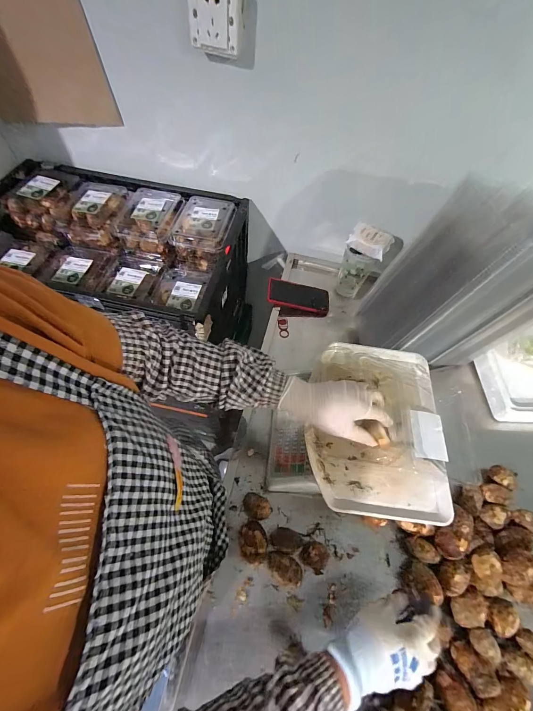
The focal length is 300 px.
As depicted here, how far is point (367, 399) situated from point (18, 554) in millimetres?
394

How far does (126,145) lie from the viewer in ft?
2.375

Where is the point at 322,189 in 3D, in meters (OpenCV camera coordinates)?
(0.134, -0.398, 0.723)

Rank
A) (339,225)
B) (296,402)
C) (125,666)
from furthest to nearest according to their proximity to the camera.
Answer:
(339,225)
(296,402)
(125,666)

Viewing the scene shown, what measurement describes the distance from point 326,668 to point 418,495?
0.255 meters

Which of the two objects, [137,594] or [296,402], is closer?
[137,594]

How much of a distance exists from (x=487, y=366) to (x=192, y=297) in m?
0.701

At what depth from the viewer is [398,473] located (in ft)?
1.597

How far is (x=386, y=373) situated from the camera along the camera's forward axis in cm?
57.6

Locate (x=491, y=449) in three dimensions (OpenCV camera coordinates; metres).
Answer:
(0.491, 0.206, 0.660)

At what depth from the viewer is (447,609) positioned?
1.650 feet

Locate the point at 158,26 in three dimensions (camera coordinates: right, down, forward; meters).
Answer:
(-0.210, -0.640, 0.588)

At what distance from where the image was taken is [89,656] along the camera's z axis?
184mm

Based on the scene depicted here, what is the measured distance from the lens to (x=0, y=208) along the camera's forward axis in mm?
716

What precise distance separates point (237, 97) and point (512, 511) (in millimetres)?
953

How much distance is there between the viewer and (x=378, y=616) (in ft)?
1.252

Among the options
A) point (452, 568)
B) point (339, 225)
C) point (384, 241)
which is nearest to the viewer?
point (452, 568)

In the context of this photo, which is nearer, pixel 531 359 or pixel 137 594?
pixel 137 594

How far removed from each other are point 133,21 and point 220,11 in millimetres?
275

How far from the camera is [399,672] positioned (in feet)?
1.136

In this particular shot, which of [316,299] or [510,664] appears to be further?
[316,299]

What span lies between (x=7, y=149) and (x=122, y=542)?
3.341 ft

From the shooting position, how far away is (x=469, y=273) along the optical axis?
0.477 meters
